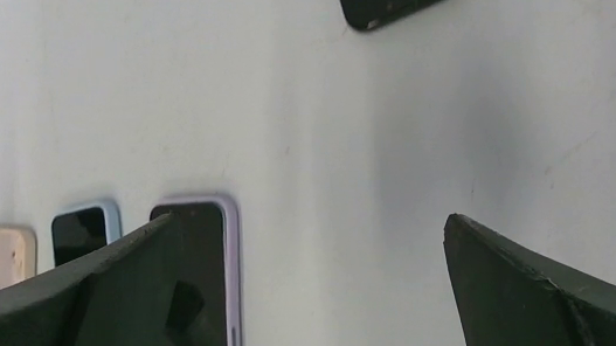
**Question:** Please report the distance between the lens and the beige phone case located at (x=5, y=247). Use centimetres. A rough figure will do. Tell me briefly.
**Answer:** 44 centimetres, roughly.

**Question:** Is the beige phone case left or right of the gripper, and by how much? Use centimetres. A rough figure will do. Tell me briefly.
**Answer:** Maybe 30 centimetres to the left.

